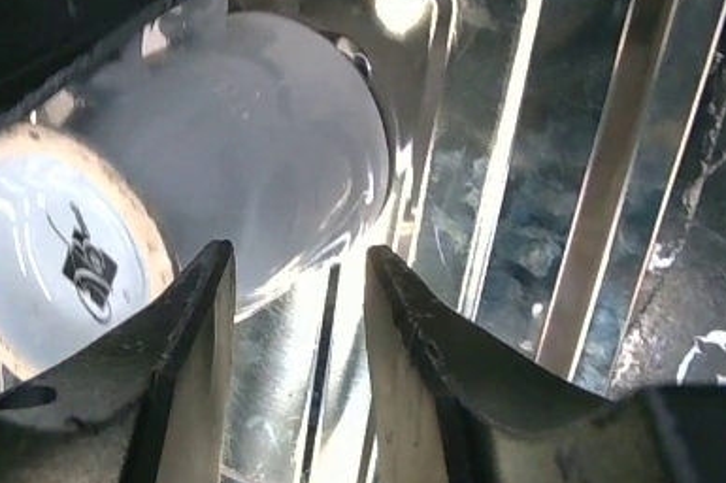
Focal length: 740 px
(1) If you counted objects on each side of the photo's vertical midline, which side's count, right or left, would include the mug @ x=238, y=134?
Solution: left
(2) Turned upside down by a half turn, would the image show the mug in its right half?
Solution: yes
